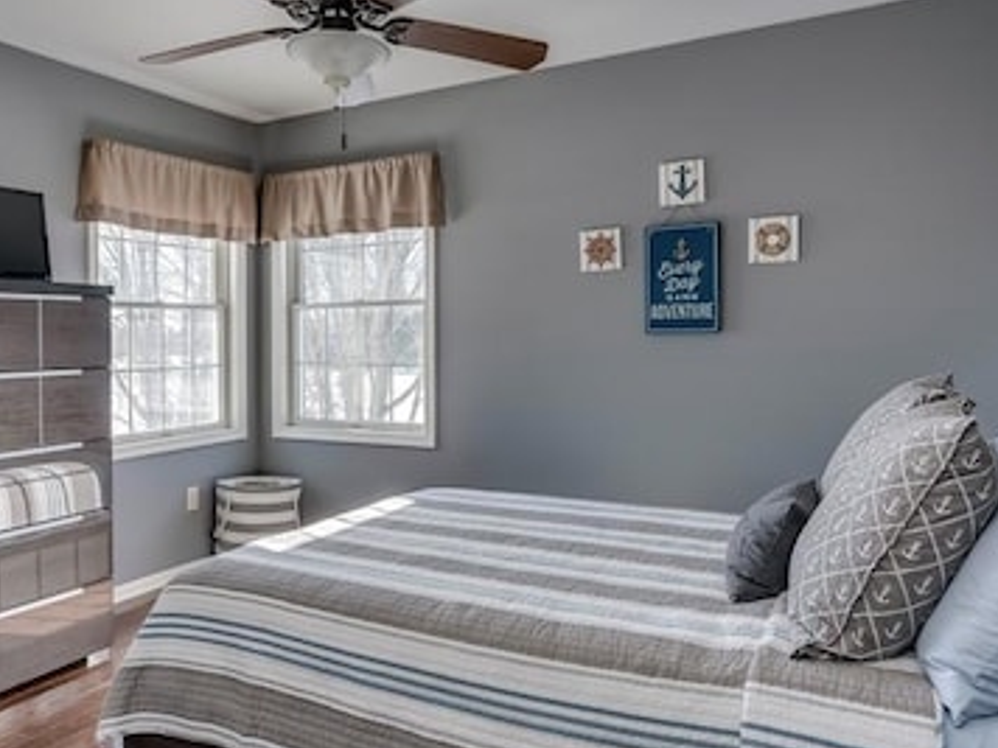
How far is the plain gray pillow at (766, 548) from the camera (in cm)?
205.7
